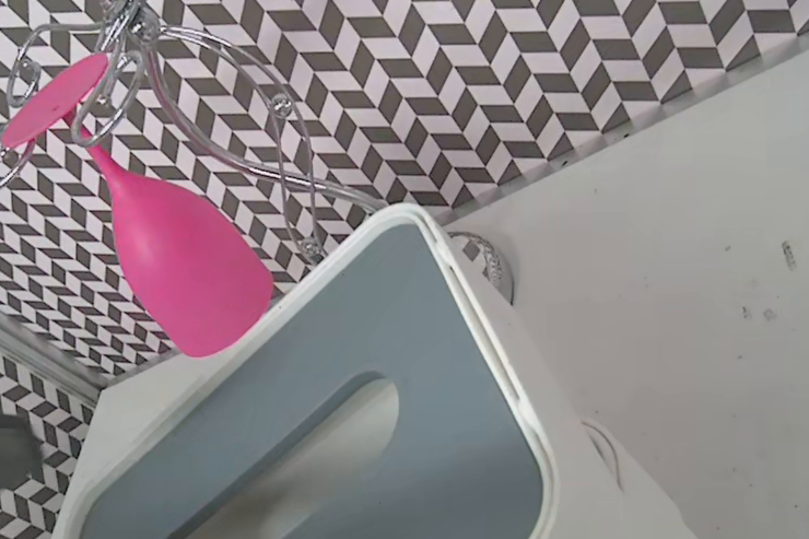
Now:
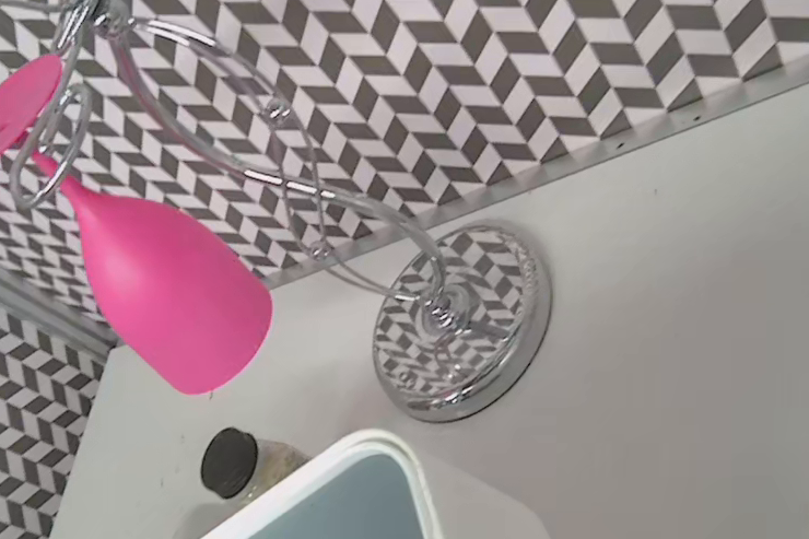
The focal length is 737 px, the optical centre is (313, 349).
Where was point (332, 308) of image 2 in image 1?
hidden
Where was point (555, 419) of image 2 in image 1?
hidden
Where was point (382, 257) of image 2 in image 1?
hidden
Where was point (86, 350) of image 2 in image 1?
[67, 398]
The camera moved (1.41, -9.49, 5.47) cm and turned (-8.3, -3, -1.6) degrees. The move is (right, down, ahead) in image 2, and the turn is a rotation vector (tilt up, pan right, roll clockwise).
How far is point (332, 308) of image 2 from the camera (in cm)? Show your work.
In image 1: hidden, so can't triangulate
Estimated depth ≈ 65.5 cm
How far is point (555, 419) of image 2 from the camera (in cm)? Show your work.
In image 1: hidden, so can't triangulate
Estimated depth ≈ 45.5 cm
